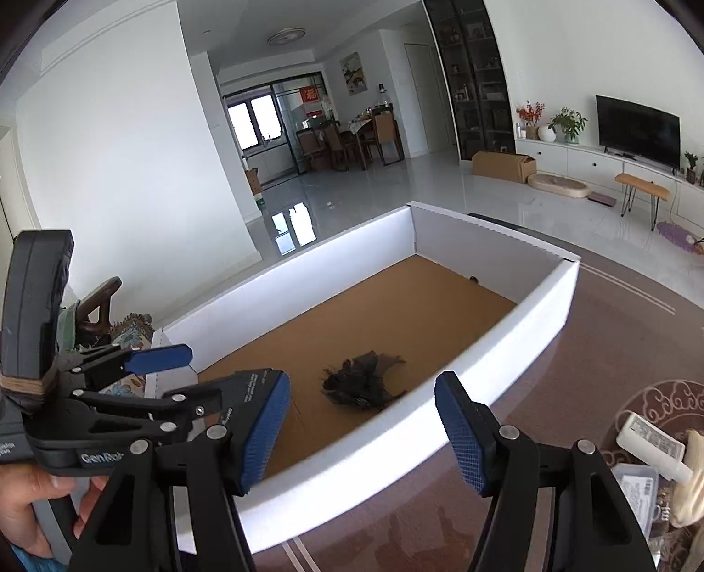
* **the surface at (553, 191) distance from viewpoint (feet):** 6.2
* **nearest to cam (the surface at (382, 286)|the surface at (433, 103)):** surface at (382, 286)
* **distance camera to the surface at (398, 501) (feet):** 0.6
